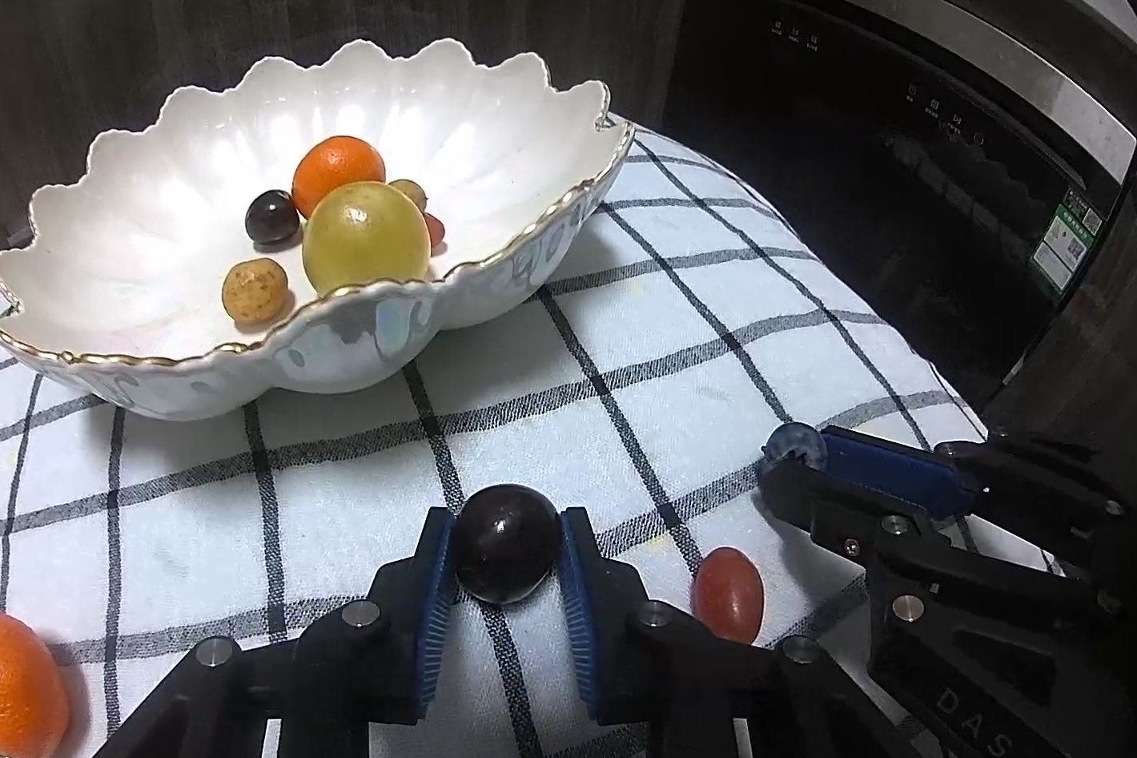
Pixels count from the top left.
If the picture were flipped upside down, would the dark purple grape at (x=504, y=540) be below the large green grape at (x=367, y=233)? no
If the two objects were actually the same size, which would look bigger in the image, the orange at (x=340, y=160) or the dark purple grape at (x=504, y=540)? the dark purple grape
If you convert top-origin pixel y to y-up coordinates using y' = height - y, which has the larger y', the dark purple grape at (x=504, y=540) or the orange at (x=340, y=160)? the orange
